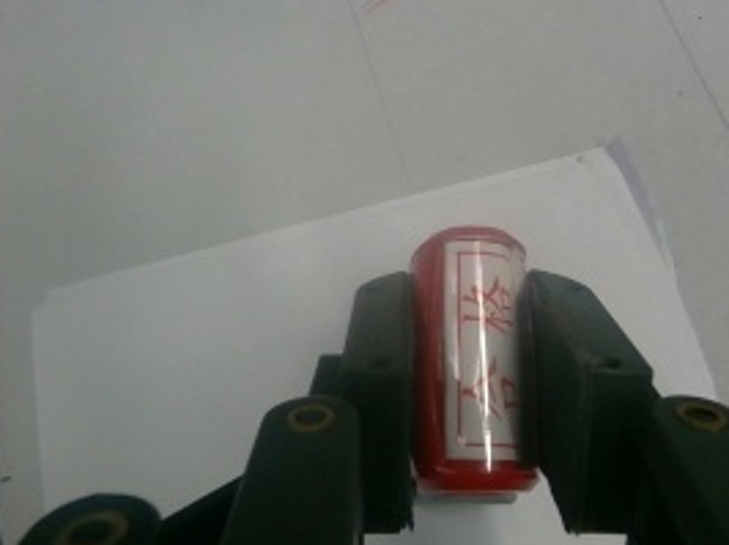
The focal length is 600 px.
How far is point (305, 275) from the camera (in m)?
0.146
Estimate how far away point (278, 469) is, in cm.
6.1
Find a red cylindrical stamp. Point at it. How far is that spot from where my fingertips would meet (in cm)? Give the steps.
Where the fingertips would meet: at (462, 324), depth: about 11.2 cm
Red cylindrical stamp: at (470, 258), depth: about 9.5 cm
Forward = object depth - fingertip depth = 9.5 - 11.2 = -1.7 cm
Right of the fingertips: about 0.0 cm
Down from the fingertips: about -1.1 cm
Straight-line distance = sqrt(forward^2 + right^2 + down^2) = sqrt((-1.7)^2 + 0.0^2 + (-1.1)^2) = 2.0 cm
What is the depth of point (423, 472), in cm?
8.5
